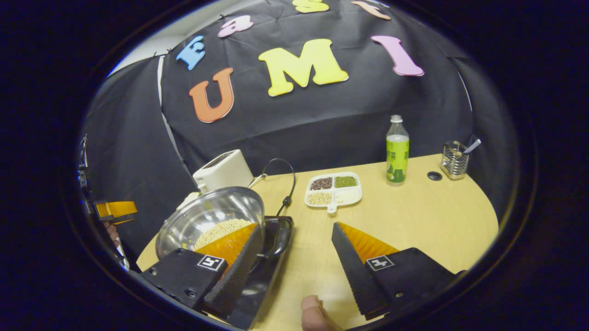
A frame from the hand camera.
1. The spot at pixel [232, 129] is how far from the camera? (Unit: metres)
0.667 metres
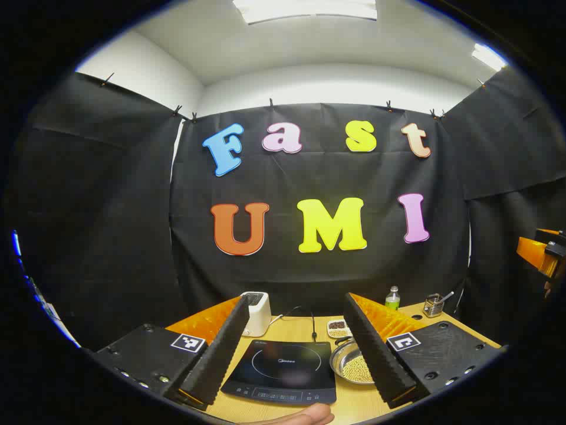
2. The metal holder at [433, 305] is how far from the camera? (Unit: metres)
0.494 metres
